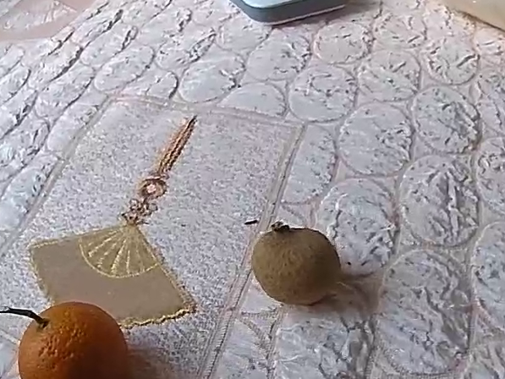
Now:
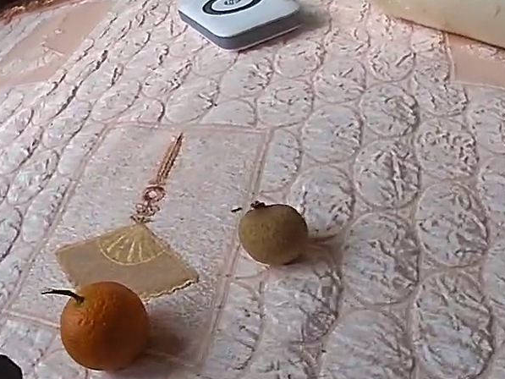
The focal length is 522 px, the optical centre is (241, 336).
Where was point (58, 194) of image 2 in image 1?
[42, 174]
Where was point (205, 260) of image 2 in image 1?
[206, 284]
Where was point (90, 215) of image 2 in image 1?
[74, 206]
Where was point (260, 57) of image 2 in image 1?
[297, 36]
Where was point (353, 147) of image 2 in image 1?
[401, 160]
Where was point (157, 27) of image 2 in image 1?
out of view
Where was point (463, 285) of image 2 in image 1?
out of view
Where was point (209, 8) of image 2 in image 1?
out of view
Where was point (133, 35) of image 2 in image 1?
out of view
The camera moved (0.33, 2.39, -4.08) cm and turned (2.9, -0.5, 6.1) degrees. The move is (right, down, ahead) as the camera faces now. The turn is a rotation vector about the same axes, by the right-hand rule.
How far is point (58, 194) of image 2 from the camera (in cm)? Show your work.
Same point in image 1: (42, 174)
Lens distortion: too large to triangulate
Depth ≈ 26.1 cm
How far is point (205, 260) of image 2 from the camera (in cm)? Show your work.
Same point in image 1: (206, 284)
Lens distortion: small
With the camera's turn undone = (206, 284) rotated by (-2.9, 0.5, -6.1) degrees = (207, 314)
Shift in y = 314 - 260 = 54 px
Pixels from centre = 314 - 336 = -22 px
Depth = (focal length × move down - pixels from centre × move ahead) / shift = (522 × 2.39 - (-22) × (-4.08)) / 54 = (1247.58 - 89.76) / 54 = 1157.82 / 54 = 21.4 cm
